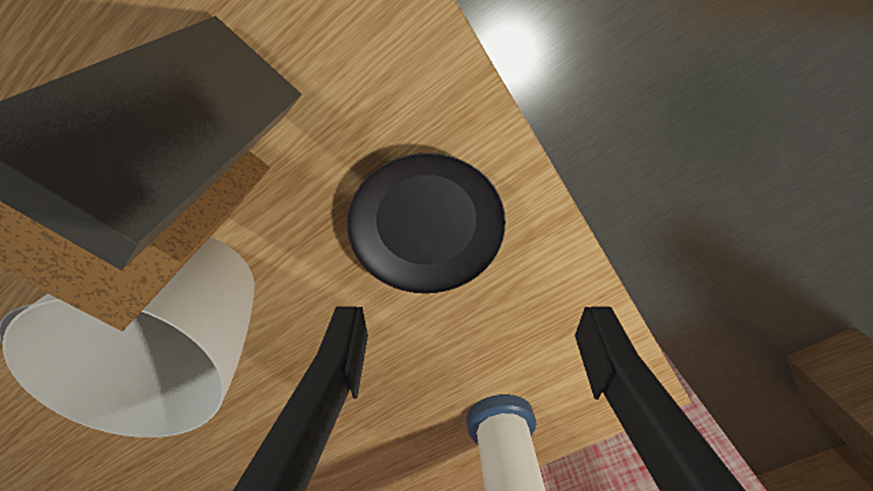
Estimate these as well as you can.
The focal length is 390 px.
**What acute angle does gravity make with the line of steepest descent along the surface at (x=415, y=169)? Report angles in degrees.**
69

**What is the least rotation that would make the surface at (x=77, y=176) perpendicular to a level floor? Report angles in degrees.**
16

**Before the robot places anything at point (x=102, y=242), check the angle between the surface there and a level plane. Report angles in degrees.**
16

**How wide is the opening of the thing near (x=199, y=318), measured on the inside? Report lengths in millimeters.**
142

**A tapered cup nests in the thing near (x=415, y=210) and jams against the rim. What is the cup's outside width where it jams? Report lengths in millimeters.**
142

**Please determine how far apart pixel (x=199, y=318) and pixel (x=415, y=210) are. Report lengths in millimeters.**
192

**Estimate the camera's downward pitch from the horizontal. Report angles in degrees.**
59

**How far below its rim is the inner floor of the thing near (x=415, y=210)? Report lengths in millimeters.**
16

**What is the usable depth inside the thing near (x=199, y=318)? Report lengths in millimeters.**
120

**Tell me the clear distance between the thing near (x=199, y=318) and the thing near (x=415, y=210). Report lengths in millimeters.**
104

